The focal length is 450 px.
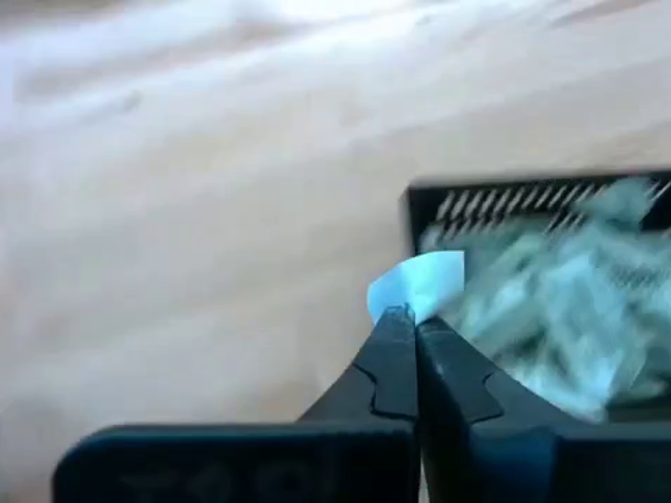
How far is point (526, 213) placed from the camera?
213mm

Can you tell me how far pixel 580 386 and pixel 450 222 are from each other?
0.092 metres

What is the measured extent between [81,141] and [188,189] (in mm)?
73

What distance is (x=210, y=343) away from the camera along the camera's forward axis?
23.9cm

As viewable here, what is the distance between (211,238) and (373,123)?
118 mm

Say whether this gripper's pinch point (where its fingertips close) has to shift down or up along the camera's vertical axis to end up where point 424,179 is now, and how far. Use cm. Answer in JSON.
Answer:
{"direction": "up", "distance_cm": 6.2}

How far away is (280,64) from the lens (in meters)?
0.294

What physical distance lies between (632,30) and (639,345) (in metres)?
0.232

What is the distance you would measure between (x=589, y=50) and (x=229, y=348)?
0.966ft

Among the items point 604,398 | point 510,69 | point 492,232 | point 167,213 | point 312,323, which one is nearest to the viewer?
point 604,398

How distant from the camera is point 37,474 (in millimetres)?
223

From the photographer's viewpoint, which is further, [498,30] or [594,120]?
[498,30]

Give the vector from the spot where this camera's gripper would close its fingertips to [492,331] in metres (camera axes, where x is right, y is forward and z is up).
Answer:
(0.052, 0.093, -0.017)

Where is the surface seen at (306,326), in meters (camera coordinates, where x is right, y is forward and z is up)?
(-0.014, 0.239, -0.039)

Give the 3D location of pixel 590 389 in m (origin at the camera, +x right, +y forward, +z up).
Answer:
(0.109, 0.184, -0.059)

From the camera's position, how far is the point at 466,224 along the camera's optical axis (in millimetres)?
214

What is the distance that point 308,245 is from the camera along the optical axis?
25.4 cm

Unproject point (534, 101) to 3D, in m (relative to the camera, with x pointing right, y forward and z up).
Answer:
(0.127, 0.278, 0.095)

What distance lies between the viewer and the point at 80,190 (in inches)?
10.68

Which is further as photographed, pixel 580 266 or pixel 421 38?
pixel 421 38

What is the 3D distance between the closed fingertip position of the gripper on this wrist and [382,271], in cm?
13.9

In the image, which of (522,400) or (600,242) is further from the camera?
(600,242)

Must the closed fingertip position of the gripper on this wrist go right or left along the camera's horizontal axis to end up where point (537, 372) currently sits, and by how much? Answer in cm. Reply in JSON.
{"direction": "right", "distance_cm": 7.1}

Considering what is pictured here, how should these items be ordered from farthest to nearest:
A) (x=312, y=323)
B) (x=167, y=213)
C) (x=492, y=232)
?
(x=167, y=213) > (x=312, y=323) > (x=492, y=232)

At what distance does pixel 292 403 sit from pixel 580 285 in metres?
0.147

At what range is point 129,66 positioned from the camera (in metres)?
0.299

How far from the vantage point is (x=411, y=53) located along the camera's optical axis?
0.962 ft
